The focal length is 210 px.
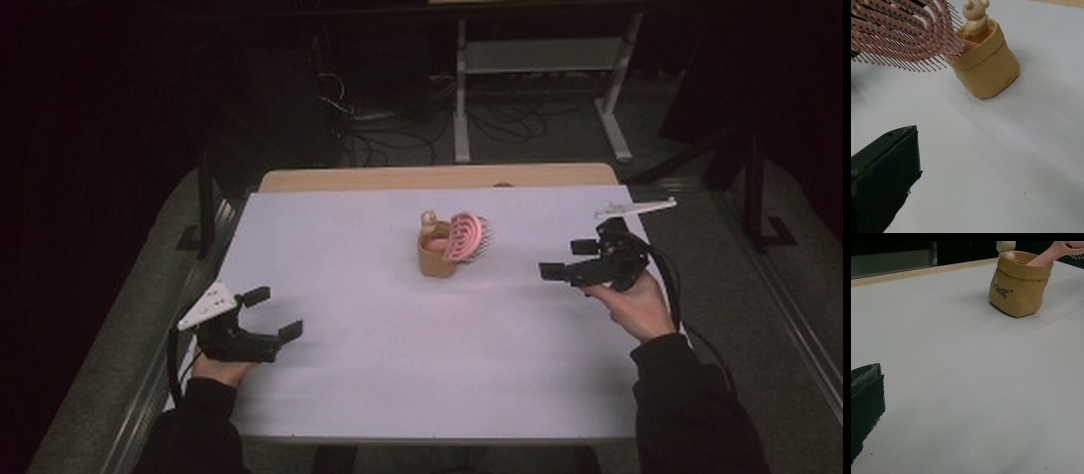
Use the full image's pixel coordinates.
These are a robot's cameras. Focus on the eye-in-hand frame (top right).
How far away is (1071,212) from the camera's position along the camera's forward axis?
0.545ft

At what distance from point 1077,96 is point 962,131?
0.15 meters

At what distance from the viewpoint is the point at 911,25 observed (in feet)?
0.61

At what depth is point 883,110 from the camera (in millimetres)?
383

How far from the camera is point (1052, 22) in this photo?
1.084 ft

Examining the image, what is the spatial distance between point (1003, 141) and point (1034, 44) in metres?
0.17

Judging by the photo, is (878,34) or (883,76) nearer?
(878,34)

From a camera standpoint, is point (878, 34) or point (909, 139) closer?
point (909, 139)

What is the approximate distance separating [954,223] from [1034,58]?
236 millimetres

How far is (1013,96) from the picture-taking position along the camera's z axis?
27.1 centimetres

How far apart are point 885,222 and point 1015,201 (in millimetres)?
147

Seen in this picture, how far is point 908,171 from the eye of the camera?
0.09 metres

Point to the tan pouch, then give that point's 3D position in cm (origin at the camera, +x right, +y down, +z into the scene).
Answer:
(986, 62), at (2.3, -6.3, 24.7)

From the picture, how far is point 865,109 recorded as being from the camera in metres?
0.41

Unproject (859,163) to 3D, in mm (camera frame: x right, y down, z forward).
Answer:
(-31, 14, 68)

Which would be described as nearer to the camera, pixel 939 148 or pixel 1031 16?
pixel 939 148

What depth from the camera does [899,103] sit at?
1.231 ft

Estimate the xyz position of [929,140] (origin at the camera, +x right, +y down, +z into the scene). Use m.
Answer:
(-0.049, 0.032, 0.292)
